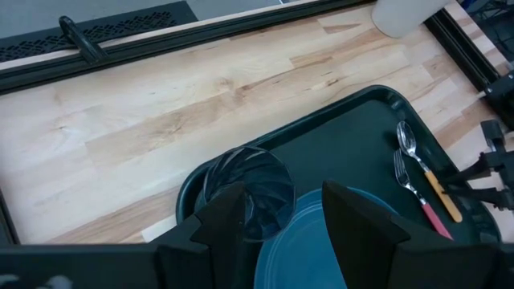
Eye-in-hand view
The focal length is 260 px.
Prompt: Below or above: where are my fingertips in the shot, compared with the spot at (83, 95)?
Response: below

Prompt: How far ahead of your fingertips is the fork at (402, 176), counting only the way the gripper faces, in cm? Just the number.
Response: 30.4

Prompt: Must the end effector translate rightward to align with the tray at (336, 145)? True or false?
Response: true

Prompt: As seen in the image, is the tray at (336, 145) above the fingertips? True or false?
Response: true

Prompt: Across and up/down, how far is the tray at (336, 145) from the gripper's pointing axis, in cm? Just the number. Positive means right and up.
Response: [+11.5, -8.9]

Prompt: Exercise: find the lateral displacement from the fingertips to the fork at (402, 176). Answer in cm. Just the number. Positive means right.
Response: +23.4

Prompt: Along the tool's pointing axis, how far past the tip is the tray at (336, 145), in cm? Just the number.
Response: 30.9

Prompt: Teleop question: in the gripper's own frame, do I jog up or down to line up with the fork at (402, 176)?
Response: down

